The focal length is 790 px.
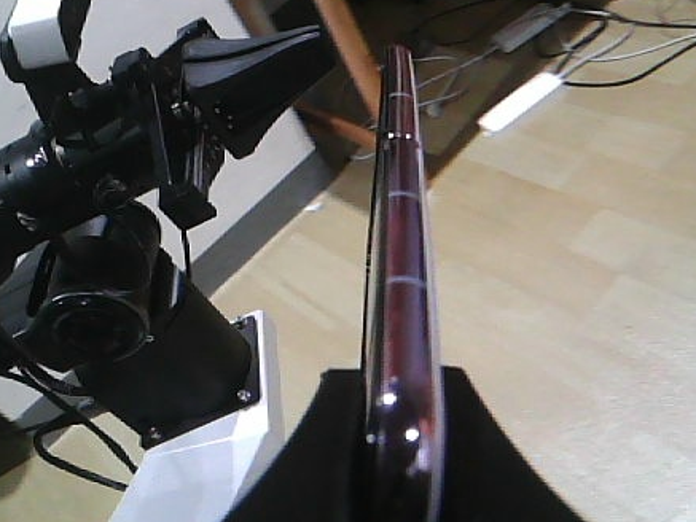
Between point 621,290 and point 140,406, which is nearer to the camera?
point 140,406

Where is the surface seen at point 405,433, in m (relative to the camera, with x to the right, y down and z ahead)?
(0.007, 0.020, 0.091)

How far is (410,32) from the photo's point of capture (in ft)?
7.476

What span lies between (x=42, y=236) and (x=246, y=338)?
0.184 m

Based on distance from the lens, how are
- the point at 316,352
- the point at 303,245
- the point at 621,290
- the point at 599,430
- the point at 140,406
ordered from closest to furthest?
the point at 140,406 → the point at 599,430 → the point at 621,290 → the point at 316,352 → the point at 303,245

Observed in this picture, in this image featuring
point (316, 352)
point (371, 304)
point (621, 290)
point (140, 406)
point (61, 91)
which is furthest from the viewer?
point (316, 352)

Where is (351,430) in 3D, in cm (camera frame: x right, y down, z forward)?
(0.0, 2.0, 9.6)

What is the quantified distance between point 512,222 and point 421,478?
157.3 centimetres

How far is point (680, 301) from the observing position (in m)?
1.336

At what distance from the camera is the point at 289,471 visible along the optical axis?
8.7cm

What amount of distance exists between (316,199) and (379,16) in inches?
30.86

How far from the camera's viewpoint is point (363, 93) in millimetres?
1625

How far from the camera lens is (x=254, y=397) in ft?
1.783

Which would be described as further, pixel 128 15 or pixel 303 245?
pixel 303 245

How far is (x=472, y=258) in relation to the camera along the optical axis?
5.256ft

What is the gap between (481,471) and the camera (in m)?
0.086

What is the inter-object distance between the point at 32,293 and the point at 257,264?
1420 millimetres

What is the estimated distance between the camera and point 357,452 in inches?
3.58

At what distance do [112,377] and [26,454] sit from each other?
1422 millimetres

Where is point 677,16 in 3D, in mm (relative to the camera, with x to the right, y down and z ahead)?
(787, -585, 1833)

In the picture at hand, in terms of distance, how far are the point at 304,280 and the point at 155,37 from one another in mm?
596

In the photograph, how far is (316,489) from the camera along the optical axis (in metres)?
0.083

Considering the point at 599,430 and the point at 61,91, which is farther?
the point at 599,430
